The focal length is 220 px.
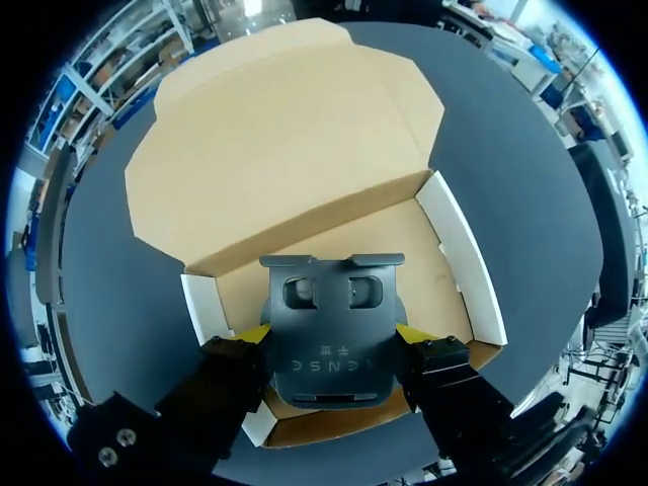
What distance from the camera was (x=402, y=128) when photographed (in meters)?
0.138

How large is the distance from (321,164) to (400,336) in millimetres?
116

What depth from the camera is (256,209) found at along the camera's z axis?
0.446 ft

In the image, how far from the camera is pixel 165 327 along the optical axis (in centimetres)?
16.0

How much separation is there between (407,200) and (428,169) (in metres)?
0.038

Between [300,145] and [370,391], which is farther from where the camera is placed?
[300,145]

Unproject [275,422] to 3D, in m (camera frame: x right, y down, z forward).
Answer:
(-0.051, 0.152, 0.138)

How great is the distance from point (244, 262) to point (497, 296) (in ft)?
0.778

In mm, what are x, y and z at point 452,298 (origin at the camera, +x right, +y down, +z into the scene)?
(102, 41, 161)

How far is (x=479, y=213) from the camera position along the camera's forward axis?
0.571ft

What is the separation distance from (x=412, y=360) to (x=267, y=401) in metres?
0.143

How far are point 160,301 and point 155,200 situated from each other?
0.112 meters

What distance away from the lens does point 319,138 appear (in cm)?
13.4

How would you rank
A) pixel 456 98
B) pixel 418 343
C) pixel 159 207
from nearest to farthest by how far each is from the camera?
pixel 418 343 < pixel 159 207 < pixel 456 98

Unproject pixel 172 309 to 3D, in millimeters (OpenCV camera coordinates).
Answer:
(-161, 59, 164)

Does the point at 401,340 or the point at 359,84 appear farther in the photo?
the point at 359,84

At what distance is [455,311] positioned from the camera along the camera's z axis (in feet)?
0.520

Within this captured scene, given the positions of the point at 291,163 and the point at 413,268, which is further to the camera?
the point at 413,268

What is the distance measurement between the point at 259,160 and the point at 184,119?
83 millimetres

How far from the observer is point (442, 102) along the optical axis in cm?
20.1

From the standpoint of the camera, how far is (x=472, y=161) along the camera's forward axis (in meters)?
0.184

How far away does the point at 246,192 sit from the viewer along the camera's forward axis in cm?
13.3

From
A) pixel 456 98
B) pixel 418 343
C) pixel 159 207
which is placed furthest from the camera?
pixel 456 98
